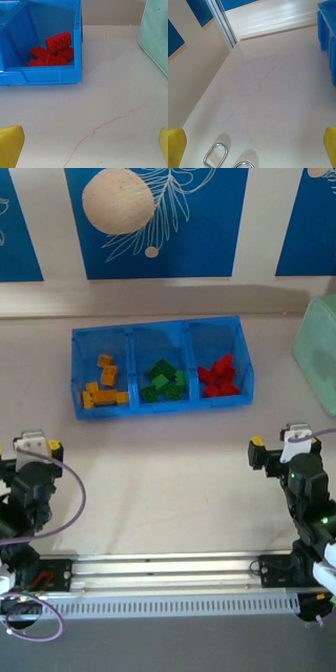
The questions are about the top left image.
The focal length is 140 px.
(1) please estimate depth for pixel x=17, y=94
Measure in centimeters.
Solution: 28.7
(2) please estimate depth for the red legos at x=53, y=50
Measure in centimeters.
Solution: 33.0
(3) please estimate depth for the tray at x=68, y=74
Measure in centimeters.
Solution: 25.8
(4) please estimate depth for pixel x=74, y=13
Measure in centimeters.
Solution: 38.0
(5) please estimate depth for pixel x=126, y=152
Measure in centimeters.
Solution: 19.7
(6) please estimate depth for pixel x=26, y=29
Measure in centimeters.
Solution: 34.4
